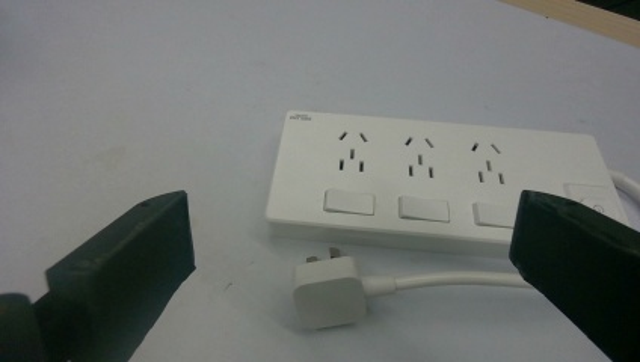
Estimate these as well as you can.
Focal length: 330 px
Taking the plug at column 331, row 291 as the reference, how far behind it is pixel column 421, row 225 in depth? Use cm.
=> 2.7 centimeters
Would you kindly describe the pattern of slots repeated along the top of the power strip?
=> Each outlet has two slanted slots at the top with three more slots arranged in a triangle below them.
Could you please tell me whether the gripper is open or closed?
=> The gripper is open, with a wide gap between its two dark fingers.
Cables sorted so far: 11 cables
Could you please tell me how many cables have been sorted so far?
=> So far, 11 cables have been sorted.
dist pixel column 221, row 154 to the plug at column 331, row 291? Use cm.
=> 13.5 centimeters
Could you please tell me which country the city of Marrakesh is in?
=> Morocco
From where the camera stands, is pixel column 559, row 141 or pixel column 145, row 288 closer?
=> pixel column 145, row 288
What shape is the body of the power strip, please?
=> A long, flat rectangle
